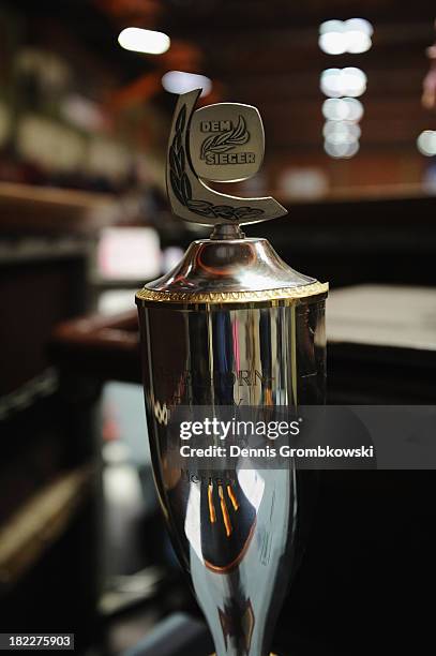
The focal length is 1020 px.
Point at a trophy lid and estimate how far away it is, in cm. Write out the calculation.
Pixel: (203, 205)
Edge pixels: (200, 89), (237, 301)
Apparent size = √((237 − 200)² + (301 − 89)²) = 215 px
Real size ≈ 14.5 cm
Distance from the camera = focal length × real size ÷ apparent size = 1020 × 14.5 ÷ 215 = 68.8 cm
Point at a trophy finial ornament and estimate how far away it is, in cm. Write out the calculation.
Pixel: (215, 162)
Edge pixels: (199, 89), (230, 232)
Apparent size = √((230 − 199)² + (232 − 89)²) = 146 px
Real size ≈ 9.9 cm
Distance from the camera = focal length × real size ÷ apparent size = 1020 × 9.9 ÷ 146 = 69.2 cm
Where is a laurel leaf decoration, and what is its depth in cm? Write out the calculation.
Pixel: (184, 179)
Edge pixels: (183, 105), (220, 218)
Apparent size = √((220 − 183)² + (218 − 105)²) = 119 px
Real size ≈ 8.1 cm
Distance from the camera = focal length × real size ÷ apparent size = 1020 × 8.1 ÷ 119 = 69.4 cm
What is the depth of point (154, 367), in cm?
67.7
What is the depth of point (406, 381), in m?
0.787
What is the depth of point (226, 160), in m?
0.686
